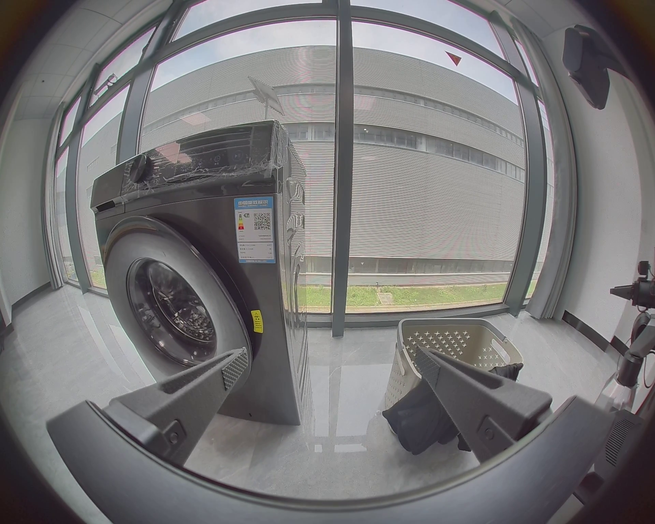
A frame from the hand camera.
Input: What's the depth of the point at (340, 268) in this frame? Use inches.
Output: approx. 33 inches
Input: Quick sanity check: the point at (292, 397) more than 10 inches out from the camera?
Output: yep
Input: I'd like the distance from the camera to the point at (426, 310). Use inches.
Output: approx. 44 inches
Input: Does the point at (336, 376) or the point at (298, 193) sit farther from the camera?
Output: the point at (336, 376)
